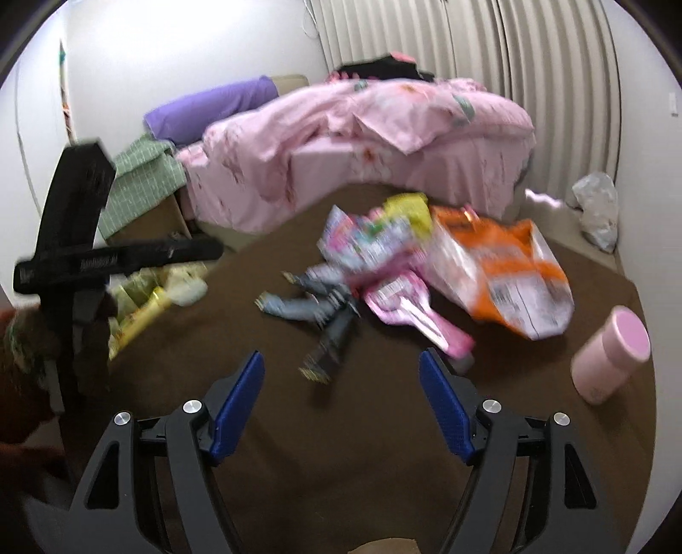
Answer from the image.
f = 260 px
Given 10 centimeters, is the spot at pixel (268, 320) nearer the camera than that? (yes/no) no
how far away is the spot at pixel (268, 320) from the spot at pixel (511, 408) approximately 21.3 centimeters
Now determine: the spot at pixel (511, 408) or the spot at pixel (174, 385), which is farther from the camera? the spot at pixel (174, 385)
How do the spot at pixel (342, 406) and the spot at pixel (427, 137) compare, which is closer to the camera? the spot at pixel (342, 406)
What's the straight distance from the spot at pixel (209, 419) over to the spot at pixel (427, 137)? approximately 41.3 centimeters
